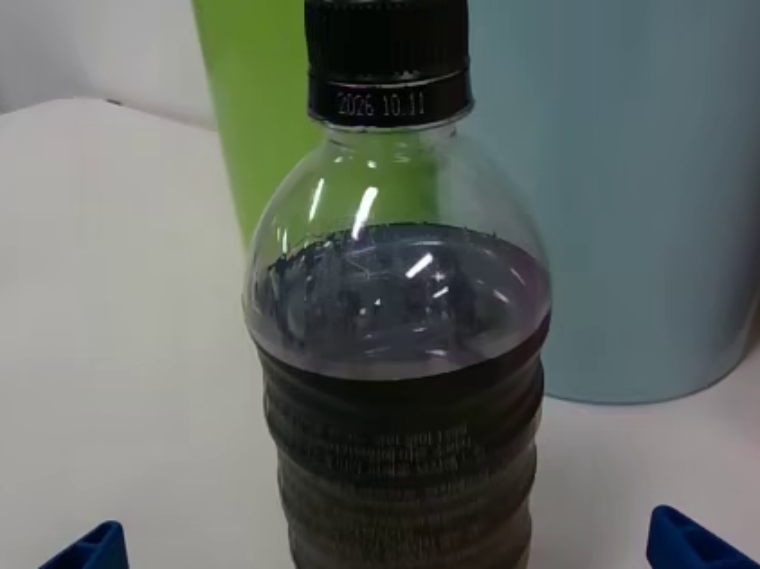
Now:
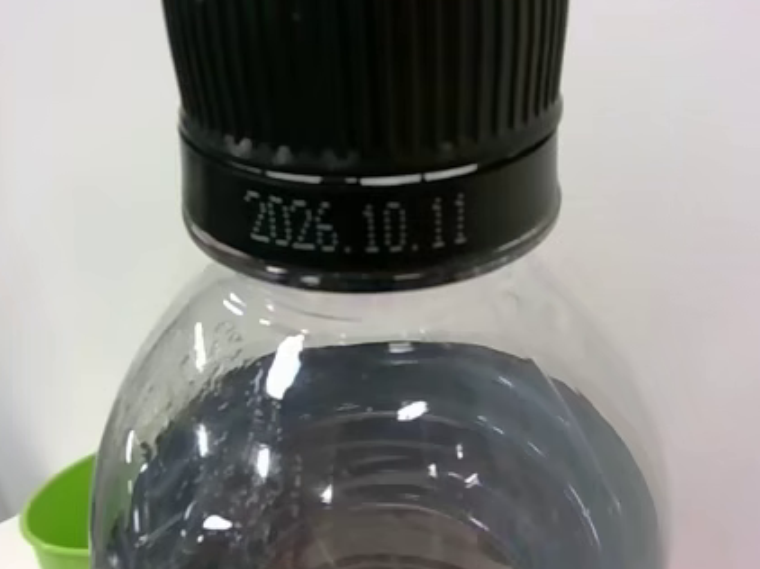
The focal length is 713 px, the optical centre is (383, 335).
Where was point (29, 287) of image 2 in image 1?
out of view
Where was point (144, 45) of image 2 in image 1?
out of view
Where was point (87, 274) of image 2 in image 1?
out of view
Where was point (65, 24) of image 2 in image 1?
out of view
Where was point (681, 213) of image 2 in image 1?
out of view
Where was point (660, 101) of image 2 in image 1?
out of view
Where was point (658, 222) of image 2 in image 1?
out of view
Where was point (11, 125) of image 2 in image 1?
out of view
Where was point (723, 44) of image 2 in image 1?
out of view
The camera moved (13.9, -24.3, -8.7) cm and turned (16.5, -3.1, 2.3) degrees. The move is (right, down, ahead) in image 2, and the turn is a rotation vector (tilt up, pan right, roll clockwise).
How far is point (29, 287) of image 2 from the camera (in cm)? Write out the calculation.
In image 1: out of view, so can't triangulate
Depth by eye ≈ 74.9 cm
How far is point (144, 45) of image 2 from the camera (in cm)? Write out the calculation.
In image 1: out of view, so can't triangulate
Depth by eye ≈ 47.6 cm
